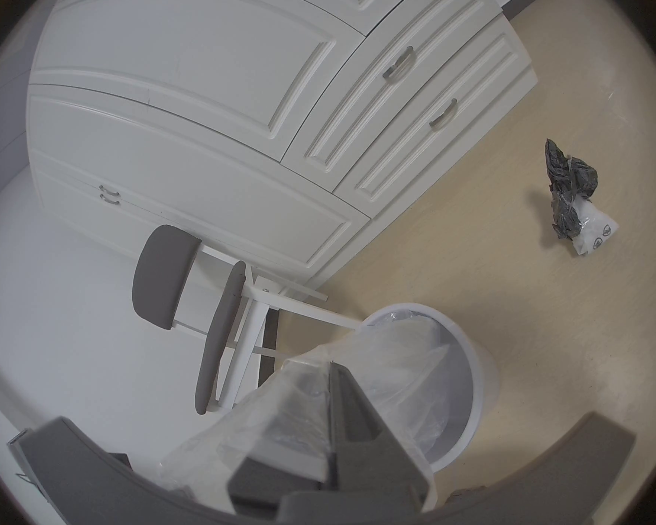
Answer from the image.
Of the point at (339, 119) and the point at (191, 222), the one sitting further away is the point at (191, 222).
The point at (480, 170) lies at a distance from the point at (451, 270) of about 0.31 m.
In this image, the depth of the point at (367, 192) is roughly 0.60 m.
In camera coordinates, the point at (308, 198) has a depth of 0.61 m.
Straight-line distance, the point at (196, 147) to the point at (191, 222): 0.30 m.
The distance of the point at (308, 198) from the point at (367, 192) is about 0.19 m.
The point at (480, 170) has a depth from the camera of 0.44 m.
